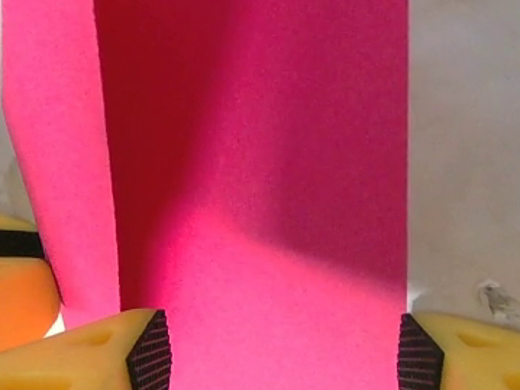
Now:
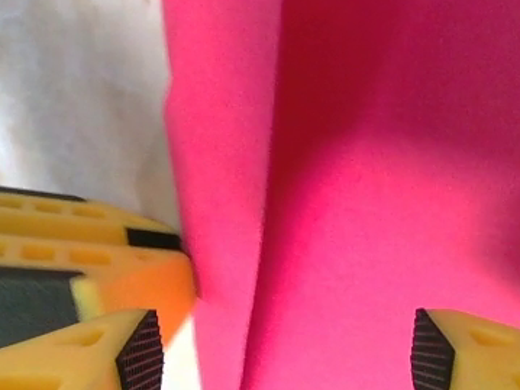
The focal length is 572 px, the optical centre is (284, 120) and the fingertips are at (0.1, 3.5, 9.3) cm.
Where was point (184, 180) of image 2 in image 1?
[30, 181]
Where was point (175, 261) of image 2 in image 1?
[30, 270]
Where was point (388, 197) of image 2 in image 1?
[251, 192]
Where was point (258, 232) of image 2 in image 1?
[112, 236]
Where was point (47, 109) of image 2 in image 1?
out of view
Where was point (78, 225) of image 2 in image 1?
out of view
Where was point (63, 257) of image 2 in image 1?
out of view
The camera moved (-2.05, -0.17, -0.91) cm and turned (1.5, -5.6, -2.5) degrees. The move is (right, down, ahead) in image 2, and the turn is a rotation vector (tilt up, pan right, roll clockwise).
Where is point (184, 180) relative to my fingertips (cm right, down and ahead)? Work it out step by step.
Same point in image 1: (30, 181)
Lens distortion: small
Corrected for the turn = (30, 181) rotated by (-1.5, 5.6, 2.5) degrees = (91, 184)
Parallax in x = 91 − 184 = -93 px
Pixels from centre = 91 − 284 = -193 px
Depth = (focal length × move right − pixels from centre × move ahead) / parallax = (572 × (-2.05) − (-193) × (-0.91)) / (-93) = (-1172.6 − 175.63) / (-93) = -1348.23 / (-93) = 14.5 cm
Right of the camera = (x − centre x) × depth / focal length = (184 − 284) × 14.5 / 572 = -2.5 cm
Down from the camera = (y − centre y) × depth / focal length = (180 − 120) × 14.5 / 572 = 1.5 cm
Offset = (right, down, depth) − fingertips = (-2.5, 1.5, 14.5) − (0.1, 3.5, 9.3) = (-2.6, -2.0, 5.2) cm
Between the fingers? no
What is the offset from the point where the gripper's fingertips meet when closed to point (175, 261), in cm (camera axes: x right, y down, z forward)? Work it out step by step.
Same point in image 1: (30, 270)
Lens distortion: small
Corrected for the turn = (30, 270) rotated by (-1.5, 5.6, 2.5) degrees = (87, 270)
Parallax in x = 87 − 175 = -88 px
Pixels from centre = 87 − 284 = -197 px
Depth = (focal length × move right − pixels from centre × move ahead) / parallax = (572 × (-2.05) − (-197) × (-0.91)) / (-88) = (-1172.6 − 179.27) / (-88) = -1351.87 / (-88) = 15.4 cm
Right of the camera = (x − centre x) × depth / focal length = (175 − 284) × 15.4 / 572 = -2.9 cm
Down from the camera = (y − centre y) × depth / focal length = (261 − 120) × 15.4 / 572 = 3.8 cm
Offset = (right, down, depth) − fingertips = (-2.9, 3.8, 15.4) − (0.1, 3.5, 9.3) = (-3.0, 0.3, 6.1) cm
Between the fingers? no
